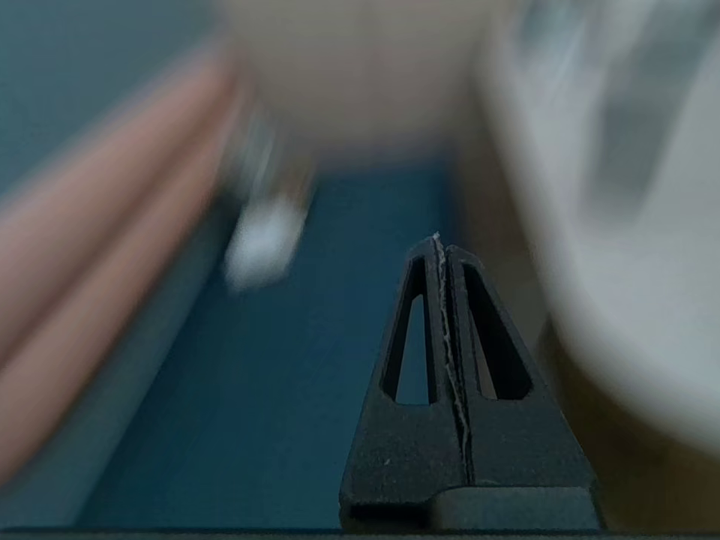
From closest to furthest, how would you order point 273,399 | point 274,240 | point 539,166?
point 539,166 < point 273,399 < point 274,240

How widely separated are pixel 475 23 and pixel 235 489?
115.1cm

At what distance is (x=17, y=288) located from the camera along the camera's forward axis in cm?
55.7

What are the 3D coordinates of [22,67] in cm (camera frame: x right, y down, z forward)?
(-42.8, -25.8, 64.8)

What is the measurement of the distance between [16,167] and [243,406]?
42.7 centimetres

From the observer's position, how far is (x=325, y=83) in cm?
132.7

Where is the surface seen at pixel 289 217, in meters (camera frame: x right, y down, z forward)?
(-0.153, -0.114, 1.083)

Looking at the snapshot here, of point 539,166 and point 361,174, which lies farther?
point 361,174

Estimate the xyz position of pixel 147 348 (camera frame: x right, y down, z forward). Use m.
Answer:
(-0.343, 0.127, 0.810)

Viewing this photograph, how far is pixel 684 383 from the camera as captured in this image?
0.29 meters

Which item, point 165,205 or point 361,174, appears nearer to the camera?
point 165,205

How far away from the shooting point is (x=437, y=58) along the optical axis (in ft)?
4.14

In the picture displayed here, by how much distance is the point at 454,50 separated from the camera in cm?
124.7

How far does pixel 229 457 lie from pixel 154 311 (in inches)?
11.94

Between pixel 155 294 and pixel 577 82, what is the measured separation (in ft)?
2.52

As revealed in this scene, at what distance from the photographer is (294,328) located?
33.41 inches

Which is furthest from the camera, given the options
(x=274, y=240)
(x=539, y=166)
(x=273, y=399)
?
(x=274, y=240)

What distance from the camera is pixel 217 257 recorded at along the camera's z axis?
1067mm

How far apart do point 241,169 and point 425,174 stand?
0.45 meters

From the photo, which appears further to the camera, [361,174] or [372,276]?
[361,174]

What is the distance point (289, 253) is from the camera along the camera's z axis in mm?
1034

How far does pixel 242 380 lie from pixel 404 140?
35.63 inches

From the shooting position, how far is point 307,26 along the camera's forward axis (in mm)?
1230
